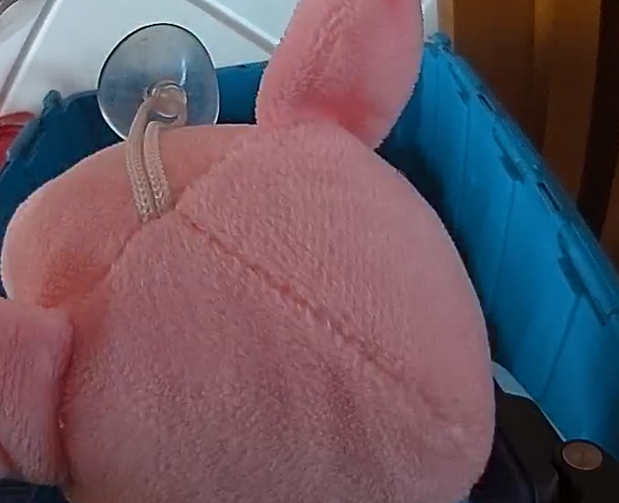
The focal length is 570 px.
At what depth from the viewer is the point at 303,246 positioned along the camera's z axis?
0.251ft

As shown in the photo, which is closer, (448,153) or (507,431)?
(507,431)

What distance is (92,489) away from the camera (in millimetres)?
72

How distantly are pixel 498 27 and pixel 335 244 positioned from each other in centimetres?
68.6

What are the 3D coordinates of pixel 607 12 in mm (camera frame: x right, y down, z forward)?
(410, -305, 636)

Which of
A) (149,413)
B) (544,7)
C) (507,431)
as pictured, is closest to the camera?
(149,413)

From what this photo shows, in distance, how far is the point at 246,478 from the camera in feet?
0.236

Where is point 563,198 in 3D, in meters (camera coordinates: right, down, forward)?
(0.149, -0.028, 0.307)

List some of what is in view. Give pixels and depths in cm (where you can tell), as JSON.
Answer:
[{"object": "blue box", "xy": [566, 259], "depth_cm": 27.9}, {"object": "clear sucker cup", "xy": [12, 12]}]

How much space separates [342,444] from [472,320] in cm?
3.0

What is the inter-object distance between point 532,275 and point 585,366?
79 mm

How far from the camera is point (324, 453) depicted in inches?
2.89

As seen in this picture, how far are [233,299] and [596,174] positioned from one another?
0.870 meters

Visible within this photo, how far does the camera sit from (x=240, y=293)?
7.4cm

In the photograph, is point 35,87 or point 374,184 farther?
point 35,87

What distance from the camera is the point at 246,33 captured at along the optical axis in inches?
28.63

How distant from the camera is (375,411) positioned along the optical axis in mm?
75

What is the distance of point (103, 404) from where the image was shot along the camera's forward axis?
0.071 metres
